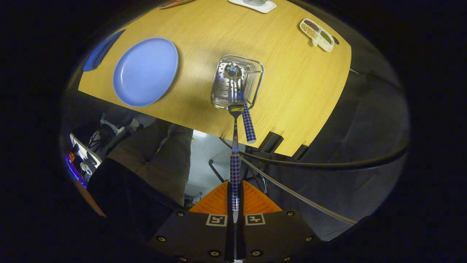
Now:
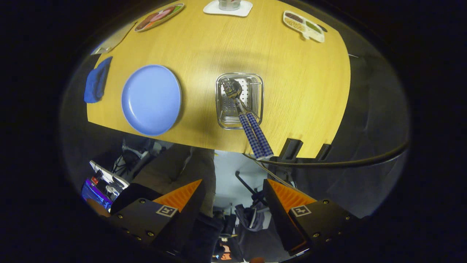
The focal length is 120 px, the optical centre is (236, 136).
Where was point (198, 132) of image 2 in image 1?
[184, 109]
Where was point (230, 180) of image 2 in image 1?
[203, 168]
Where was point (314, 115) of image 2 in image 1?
[299, 114]
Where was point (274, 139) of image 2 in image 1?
[257, 129]
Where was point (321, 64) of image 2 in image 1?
[320, 70]
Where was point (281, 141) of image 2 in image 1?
[264, 133]
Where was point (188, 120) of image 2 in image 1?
[176, 96]
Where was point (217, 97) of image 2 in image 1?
[214, 77]
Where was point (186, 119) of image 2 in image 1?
[175, 95]
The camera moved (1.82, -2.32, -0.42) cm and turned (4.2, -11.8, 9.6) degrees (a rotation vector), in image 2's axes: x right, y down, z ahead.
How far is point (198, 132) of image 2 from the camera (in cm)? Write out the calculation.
In image 1: (184, 109)
Lens distortion: too large to triangulate
Depth by eye ≈ 31.8 cm
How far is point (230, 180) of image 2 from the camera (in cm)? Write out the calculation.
In image 1: (203, 168)
Lens distortion: too large to triangulate
Depth by eye ≈ 131.7 cm
